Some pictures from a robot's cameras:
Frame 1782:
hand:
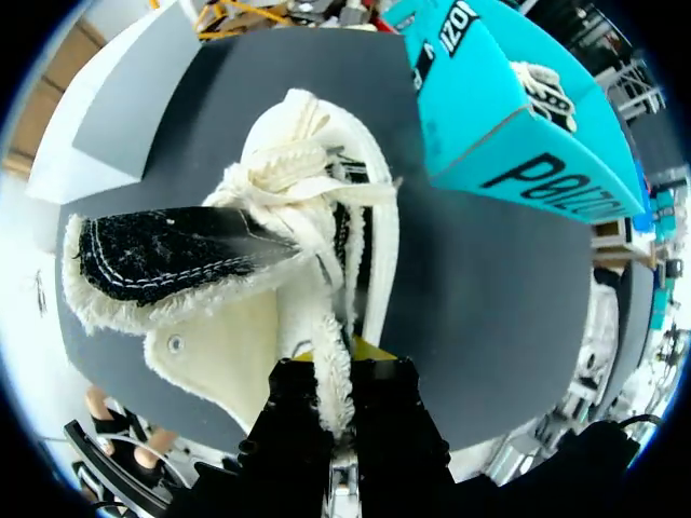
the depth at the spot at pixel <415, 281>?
22.5cm.
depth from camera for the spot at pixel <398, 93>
23.5cm.
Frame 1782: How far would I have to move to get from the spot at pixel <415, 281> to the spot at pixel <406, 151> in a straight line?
14.2cm.
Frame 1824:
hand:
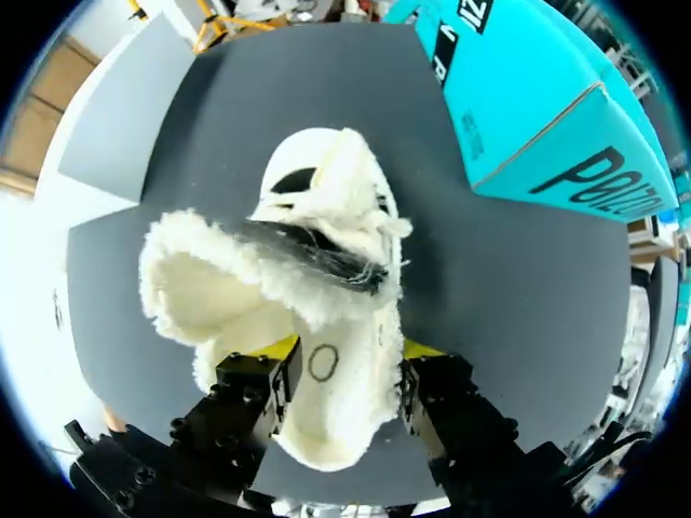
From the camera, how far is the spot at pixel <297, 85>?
19.7cm.
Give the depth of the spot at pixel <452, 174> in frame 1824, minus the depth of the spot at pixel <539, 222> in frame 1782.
-6.0cm.
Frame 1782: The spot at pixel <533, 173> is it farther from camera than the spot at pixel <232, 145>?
No.
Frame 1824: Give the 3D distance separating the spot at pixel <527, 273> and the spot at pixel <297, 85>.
30.8cm.
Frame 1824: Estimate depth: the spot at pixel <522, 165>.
11.3cm.
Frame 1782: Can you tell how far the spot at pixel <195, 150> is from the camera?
21.5cm.
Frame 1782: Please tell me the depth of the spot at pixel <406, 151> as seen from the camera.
23.1cm.
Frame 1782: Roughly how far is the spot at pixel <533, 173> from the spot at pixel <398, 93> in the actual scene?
19.1cm.
